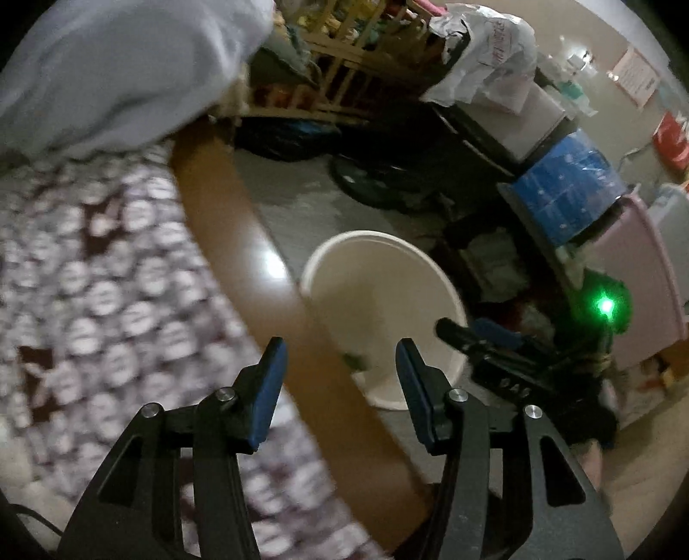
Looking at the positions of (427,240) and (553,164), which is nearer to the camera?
(553,164)

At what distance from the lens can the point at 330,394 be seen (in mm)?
176

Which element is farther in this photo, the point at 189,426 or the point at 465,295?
the point at 465,295

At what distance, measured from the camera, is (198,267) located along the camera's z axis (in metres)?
0.169

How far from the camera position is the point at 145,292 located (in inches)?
6.01

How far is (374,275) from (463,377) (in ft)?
2.030

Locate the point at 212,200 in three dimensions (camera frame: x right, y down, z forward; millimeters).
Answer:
(-118, -74, 217)

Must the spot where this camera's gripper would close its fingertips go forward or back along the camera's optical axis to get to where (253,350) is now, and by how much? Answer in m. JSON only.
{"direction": "forward", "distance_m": 0.025}

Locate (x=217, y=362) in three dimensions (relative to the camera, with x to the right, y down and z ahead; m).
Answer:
(-0.072, 0.047, 0.139)

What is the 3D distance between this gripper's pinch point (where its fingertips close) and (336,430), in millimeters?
75

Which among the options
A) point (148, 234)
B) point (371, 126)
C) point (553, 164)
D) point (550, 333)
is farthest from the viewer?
point (371, 126)

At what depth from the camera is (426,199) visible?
116.5 centimetres

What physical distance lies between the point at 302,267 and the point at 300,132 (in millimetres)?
535

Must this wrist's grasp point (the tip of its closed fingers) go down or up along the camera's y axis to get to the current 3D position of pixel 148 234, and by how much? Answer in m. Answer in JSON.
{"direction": "up", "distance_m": 0.070}

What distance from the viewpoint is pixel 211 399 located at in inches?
2.82

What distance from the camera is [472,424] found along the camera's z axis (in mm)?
61

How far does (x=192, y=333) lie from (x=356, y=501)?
0.160 meters

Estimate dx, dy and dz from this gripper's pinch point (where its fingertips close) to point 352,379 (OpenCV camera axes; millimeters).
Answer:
(9, 38, 58)

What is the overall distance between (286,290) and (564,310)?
102.4cm

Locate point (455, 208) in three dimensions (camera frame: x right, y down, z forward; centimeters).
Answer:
(56.7, -36.2, 119.6)

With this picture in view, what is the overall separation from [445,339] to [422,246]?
939 mm

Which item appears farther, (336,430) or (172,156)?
(172,156)

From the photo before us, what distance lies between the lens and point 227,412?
0.069 meters

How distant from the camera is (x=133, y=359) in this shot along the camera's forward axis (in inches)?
4.97

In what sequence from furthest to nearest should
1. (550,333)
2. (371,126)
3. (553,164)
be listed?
1. (371,126)
2. (550,333)
3. (553,164)

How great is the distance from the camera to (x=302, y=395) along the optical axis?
0.167 meters

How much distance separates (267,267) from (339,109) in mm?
973
